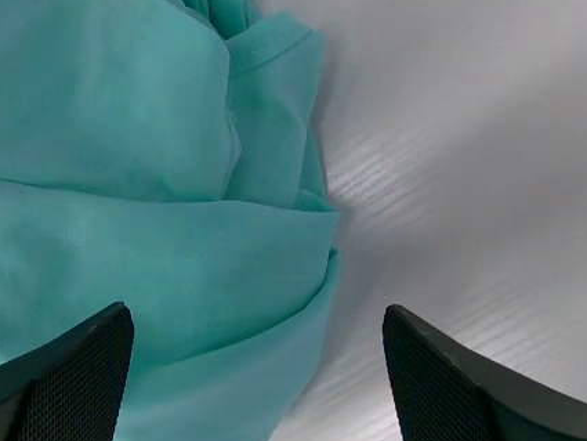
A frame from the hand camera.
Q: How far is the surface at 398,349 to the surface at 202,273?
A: 74 mm
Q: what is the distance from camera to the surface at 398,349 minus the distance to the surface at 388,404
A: -112 mm
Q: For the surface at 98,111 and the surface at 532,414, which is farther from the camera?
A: the surface at 98,111
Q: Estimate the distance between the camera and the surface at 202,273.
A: 179 mm
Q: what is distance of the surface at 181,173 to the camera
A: 187 mm
